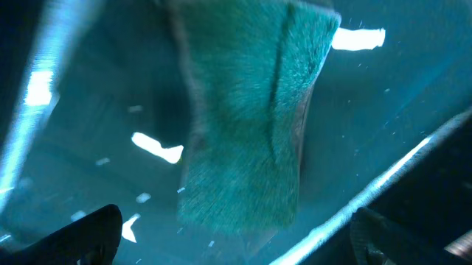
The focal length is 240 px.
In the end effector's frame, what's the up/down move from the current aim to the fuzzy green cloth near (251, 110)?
3.4 cm up.

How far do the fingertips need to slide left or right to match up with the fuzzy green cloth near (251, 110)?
0.7 cm right.

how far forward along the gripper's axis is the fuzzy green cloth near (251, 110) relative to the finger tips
2.9 cm.

